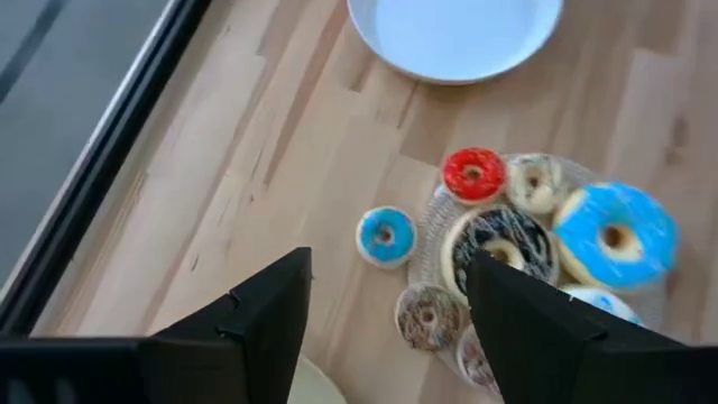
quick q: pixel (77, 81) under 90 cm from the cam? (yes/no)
no

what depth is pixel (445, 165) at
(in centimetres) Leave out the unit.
28.9

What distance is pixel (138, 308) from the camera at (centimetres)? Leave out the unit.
29.8

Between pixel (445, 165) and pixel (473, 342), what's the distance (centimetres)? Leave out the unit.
13.4

